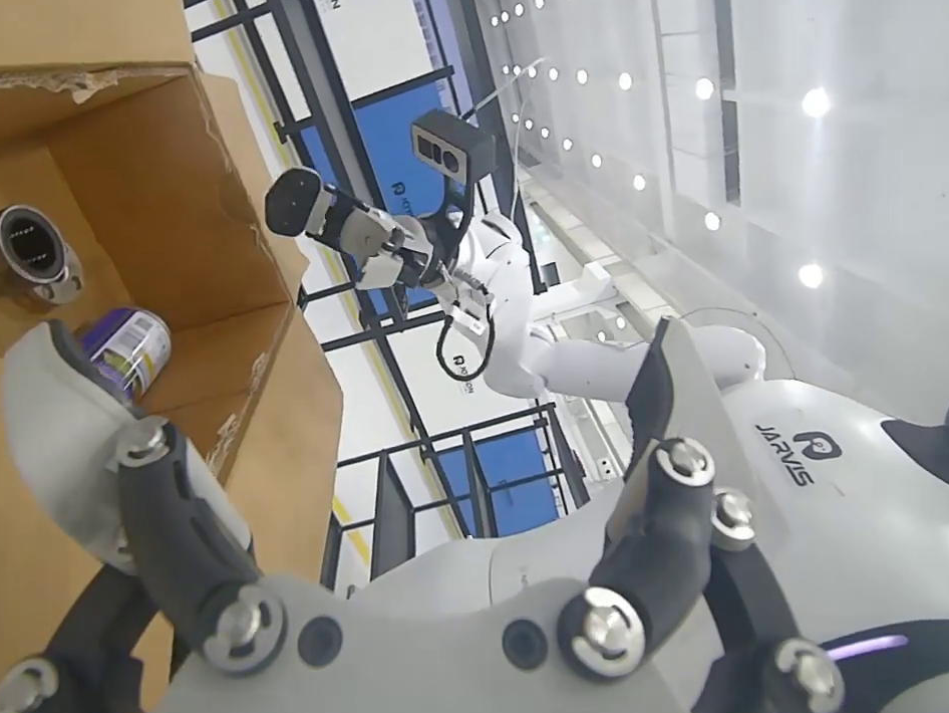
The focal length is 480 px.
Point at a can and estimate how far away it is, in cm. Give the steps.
Location: (126, 349)
Edge pixels: (101, 318), (157, 375)
Apparent size = √((157 - 101)² + (375 - 318)²) = 80 px
Physical size ≈ 6.5 cm
Distance from the camera = focal length × physical size / apparent size = 480 × 6.5 / 80 = 39.0 cm
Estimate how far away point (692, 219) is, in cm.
545.6
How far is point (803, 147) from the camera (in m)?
4.168
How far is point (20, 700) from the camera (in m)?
0.060
